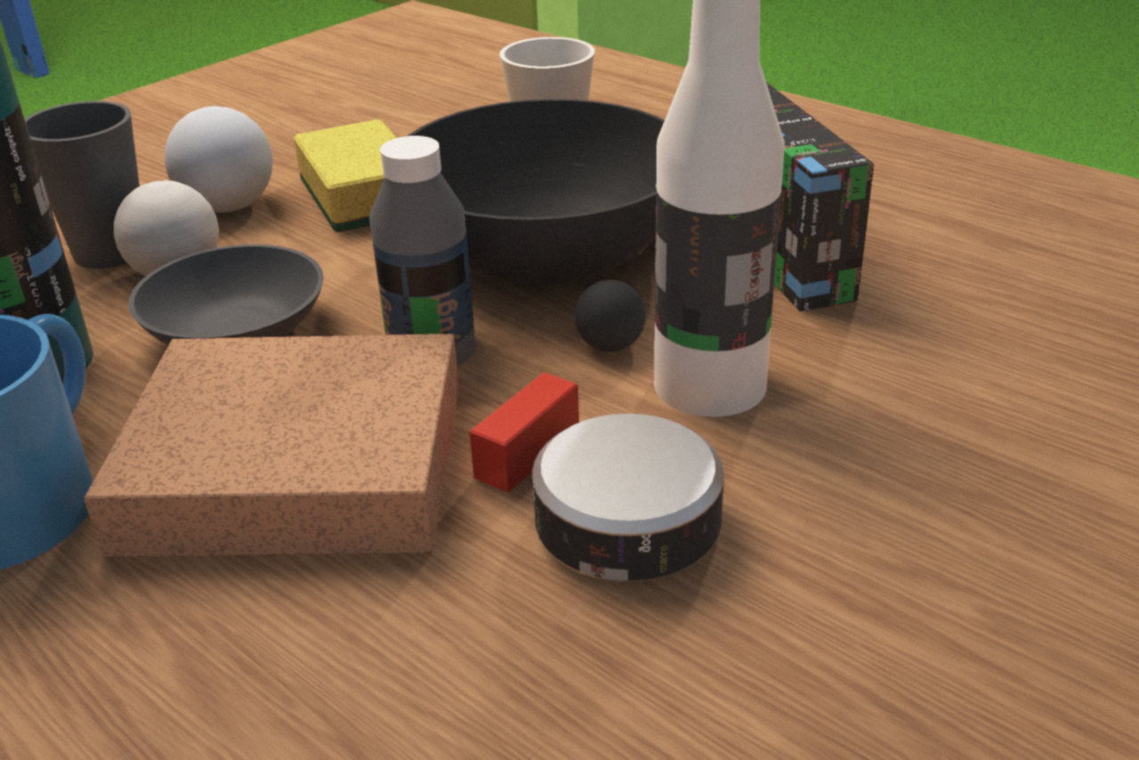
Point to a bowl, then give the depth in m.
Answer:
[228, 294], 0.723 m

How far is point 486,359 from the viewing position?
66.7 cm

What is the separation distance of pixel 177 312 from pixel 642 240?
277mm

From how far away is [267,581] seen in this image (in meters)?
0.522

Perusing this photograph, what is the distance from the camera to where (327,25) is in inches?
132.39

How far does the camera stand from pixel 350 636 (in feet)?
1.616

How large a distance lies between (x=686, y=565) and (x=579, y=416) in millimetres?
130

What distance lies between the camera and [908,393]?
62.7 cm

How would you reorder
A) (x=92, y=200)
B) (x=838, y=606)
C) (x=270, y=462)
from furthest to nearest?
(x=92, y=200) → (x=270, y=462) → (x=838, y=606)

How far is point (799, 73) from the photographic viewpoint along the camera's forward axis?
2918mm

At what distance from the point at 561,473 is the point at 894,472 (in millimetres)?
167

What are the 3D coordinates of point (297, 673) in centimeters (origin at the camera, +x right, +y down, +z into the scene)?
(-10.9, 11.7, 47.7)

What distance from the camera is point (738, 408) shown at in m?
0.615

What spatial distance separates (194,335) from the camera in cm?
64.0

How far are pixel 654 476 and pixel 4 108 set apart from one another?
367 mm

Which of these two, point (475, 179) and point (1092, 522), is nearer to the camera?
point (1092, 522)

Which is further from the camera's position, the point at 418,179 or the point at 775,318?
the point at 775,318

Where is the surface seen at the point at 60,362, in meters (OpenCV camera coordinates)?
(-0.278, -0.009, 0.652)
